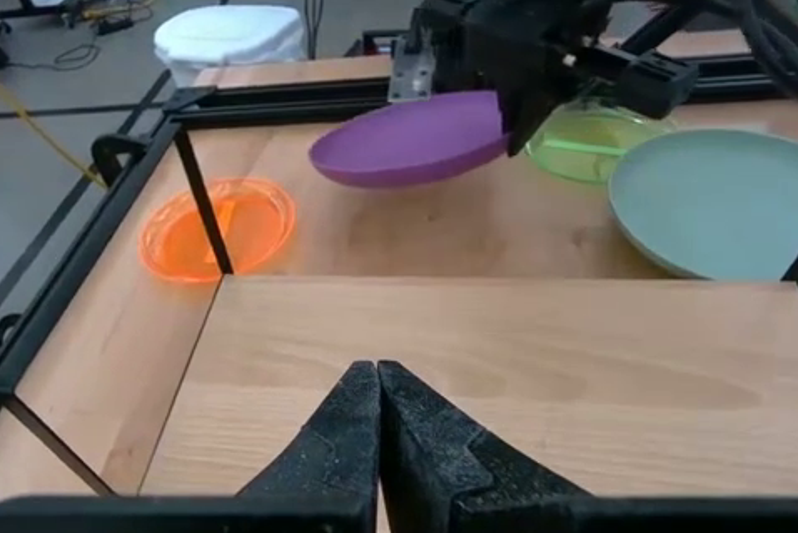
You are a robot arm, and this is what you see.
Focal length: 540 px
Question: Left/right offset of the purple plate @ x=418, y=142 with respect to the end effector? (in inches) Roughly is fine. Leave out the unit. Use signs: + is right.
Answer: +3

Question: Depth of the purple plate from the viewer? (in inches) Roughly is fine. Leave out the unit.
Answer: 19

